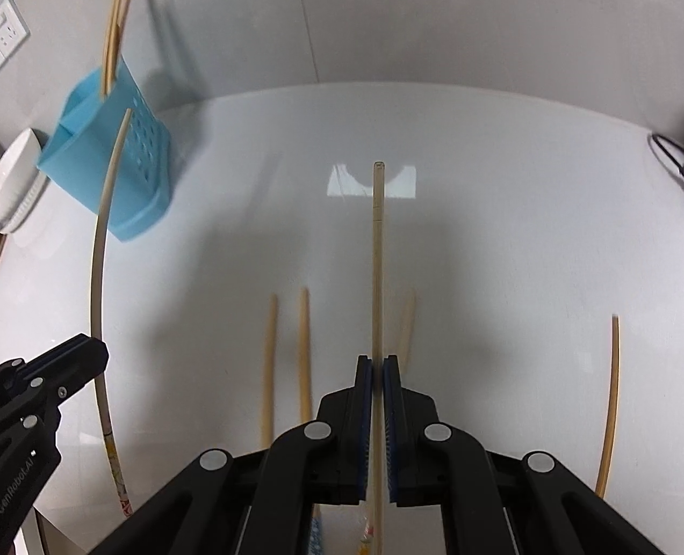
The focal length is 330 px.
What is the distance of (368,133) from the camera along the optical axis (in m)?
0.289

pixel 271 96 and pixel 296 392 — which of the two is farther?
pixel 271 96

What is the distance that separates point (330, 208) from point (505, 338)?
16.6 cm

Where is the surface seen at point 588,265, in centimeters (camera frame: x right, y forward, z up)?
(19.7, 21.1, 1.1)

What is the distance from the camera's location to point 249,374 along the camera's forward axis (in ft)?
0.721

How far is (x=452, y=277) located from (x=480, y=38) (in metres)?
0.244

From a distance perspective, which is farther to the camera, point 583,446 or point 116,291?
point 116,291

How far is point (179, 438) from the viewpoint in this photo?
0.208 m

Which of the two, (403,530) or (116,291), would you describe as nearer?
(403,530)

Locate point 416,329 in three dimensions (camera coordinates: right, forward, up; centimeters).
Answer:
(4.9, 21.5, -3.5)

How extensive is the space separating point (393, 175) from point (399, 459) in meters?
0.238

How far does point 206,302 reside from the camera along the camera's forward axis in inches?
9.68

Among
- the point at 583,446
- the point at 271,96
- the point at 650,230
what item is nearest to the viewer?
the point at 583,446

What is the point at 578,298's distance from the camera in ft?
0.668

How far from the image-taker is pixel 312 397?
0.208 metres

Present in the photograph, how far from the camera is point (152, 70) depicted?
0.979 feet

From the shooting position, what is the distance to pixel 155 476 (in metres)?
0.197

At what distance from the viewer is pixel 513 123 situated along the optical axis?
277 mm

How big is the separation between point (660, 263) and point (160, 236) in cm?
47.5

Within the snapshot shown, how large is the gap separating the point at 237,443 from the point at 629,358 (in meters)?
0.301

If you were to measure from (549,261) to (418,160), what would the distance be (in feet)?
0.458

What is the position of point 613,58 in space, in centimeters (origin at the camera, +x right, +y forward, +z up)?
(27.4, 19.8, 23.9)

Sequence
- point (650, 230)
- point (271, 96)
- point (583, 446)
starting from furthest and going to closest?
point (271, 96), point (650, 230), point (583, 446)
